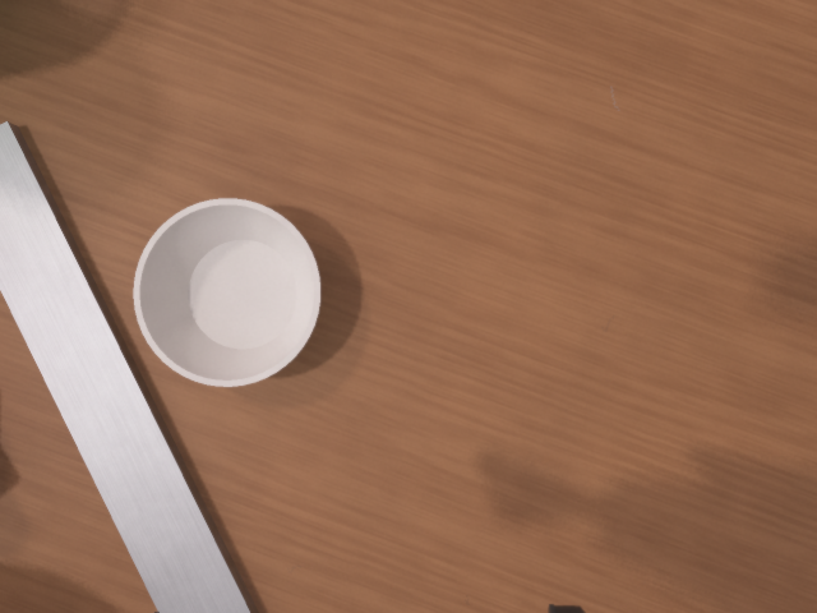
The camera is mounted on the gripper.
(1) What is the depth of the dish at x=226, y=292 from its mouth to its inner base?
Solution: 2 centimetres.
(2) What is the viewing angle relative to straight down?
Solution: 2°.
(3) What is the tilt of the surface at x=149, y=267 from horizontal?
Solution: 68°.
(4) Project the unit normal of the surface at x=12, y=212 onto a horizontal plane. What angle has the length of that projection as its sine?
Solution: 0°.
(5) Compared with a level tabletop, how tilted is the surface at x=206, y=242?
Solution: 57°.
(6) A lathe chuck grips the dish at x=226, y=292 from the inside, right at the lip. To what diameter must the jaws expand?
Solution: 6 centimetres.
